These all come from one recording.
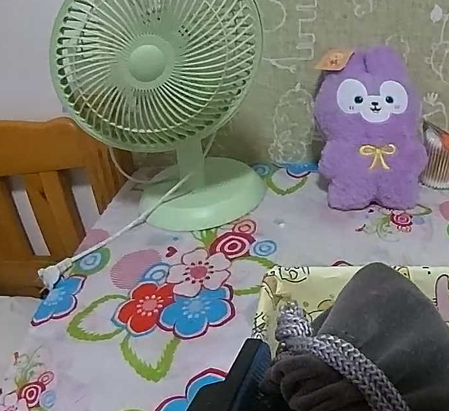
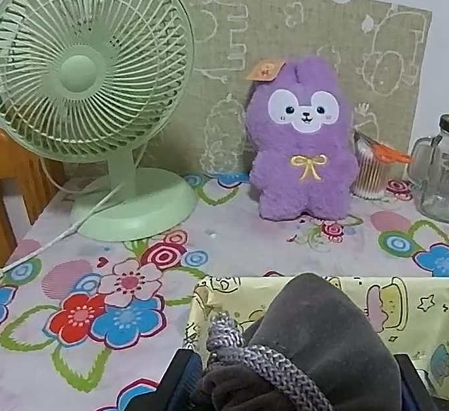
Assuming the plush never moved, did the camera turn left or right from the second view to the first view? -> left
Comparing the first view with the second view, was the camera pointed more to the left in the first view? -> yes
